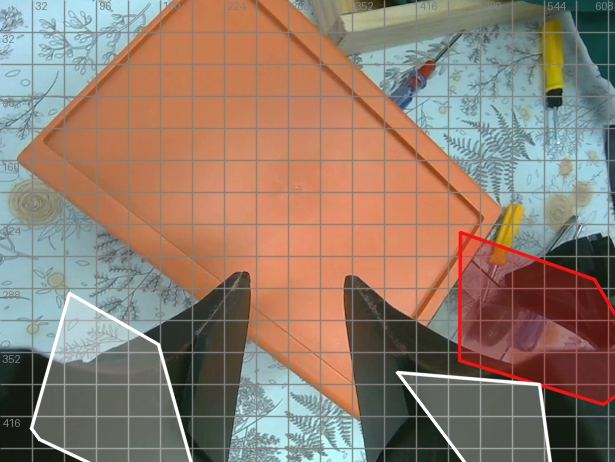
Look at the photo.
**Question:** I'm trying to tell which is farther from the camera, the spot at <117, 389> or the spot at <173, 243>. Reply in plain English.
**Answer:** From the camera's viewpoint, the farther of the spot at <117, 389> and the spot at <173, 243> is the spot at <173, 243>.

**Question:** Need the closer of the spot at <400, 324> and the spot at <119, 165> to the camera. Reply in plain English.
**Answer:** Between the spot at <400, 324> and the spot at <119, 165>, the one that comes first in depth is the spot at <400, 324>.

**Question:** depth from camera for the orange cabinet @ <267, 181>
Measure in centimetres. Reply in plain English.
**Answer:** The orange cabinet @ <267, 181> has a depth from the camera of 22.1 centimetres.

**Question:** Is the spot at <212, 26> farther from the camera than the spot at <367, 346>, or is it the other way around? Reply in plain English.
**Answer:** Of the spot at <212, 26> and the spot at <367, 346>, the one sitting further away is the spot at <212, 26>.

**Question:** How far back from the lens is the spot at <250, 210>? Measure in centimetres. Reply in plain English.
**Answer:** From the viewpoint of this photo, the spot at <250, 210> is 21.7 centimetres away.

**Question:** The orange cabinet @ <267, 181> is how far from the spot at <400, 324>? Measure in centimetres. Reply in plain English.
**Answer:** The distance separating the spot at <400, 324> and the orange cabinet @ <267, 181> is roughly 14.3 centimetres.

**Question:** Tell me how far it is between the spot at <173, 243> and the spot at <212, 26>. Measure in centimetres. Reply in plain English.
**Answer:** The direct distance between the spot at <173, 243> and the spot at <212, 26> works out to 12.0 centimetres.

